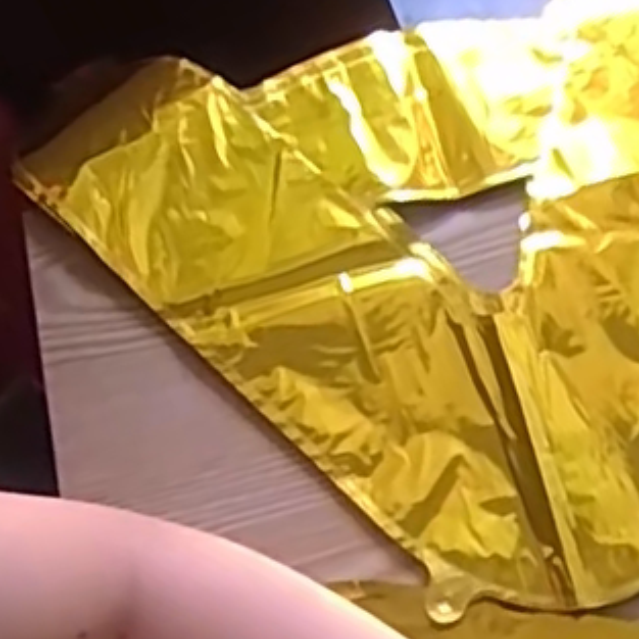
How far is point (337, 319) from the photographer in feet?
1.705

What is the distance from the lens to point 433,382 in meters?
0.496

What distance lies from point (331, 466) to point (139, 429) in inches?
3.37

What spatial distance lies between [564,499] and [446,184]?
6.33 inches

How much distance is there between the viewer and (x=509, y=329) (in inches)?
19.91

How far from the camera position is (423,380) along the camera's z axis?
496mm

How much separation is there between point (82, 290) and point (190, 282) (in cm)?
5.0

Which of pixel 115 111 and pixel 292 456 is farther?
pixel 115 111

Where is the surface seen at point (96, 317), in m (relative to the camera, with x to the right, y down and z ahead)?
(-0.100, -0.001, 0.533)

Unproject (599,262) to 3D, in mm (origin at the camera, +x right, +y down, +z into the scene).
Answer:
(126, -26, 519)

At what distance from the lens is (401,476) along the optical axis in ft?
1.577

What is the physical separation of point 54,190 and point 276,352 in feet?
0.456

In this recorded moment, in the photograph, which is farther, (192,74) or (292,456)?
(192,74)

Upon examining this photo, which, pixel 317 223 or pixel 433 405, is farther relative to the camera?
pixel 317 223

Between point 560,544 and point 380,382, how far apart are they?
10.0 cm

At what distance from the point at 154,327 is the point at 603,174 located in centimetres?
22.1

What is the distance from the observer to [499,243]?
20.92 inches

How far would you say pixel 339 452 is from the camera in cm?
48.8

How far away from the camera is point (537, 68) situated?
1.913ft

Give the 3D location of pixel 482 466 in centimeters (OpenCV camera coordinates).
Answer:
(6.7, 6.0, 48.0)

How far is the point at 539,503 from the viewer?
0.469 m
